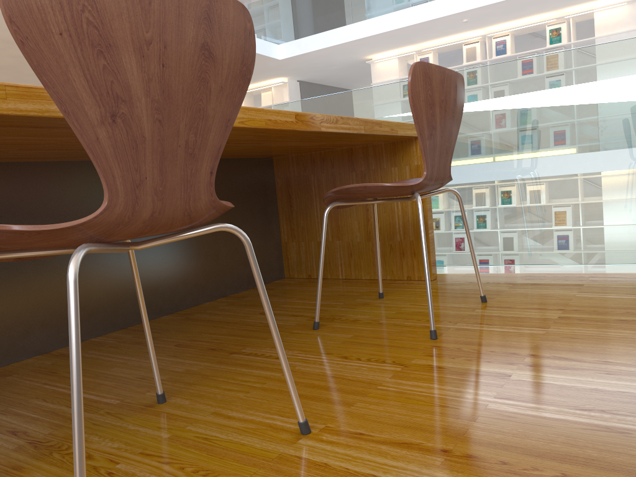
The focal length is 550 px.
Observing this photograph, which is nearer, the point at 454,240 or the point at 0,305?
the point at 0,305

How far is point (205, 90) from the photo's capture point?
0.76 m

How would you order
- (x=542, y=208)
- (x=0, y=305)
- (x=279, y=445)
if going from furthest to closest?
(x=542, y=208) → (x=0, y=305) → (x=279, y=445)

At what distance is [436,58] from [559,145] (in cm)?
680

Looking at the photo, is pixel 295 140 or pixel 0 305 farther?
pixel 295 140

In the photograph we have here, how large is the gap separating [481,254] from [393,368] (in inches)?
43.8

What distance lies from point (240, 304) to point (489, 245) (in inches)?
38.9

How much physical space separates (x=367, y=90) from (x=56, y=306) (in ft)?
4.77

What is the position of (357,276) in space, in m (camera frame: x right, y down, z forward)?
(0.17, 0.16, 2.33)

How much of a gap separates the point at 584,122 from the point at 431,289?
0.79 m

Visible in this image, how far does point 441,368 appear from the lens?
1167 mm

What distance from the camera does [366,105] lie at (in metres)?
2.33

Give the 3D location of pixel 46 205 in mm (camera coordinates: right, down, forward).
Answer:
(-799, -96, 1619)

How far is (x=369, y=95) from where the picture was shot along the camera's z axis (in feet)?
7.59

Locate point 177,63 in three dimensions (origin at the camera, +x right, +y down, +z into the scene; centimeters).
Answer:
(-18, -23, 71)

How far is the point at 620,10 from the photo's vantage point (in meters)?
6.77

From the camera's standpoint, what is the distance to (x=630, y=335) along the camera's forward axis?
50.0 inches

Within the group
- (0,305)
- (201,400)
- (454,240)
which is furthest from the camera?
(454,240)

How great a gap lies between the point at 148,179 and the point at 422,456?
1.81 feet

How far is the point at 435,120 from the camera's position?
145 cm

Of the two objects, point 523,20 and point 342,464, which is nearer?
point 342,464

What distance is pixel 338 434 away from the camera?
91cm

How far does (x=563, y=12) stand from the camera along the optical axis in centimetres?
713
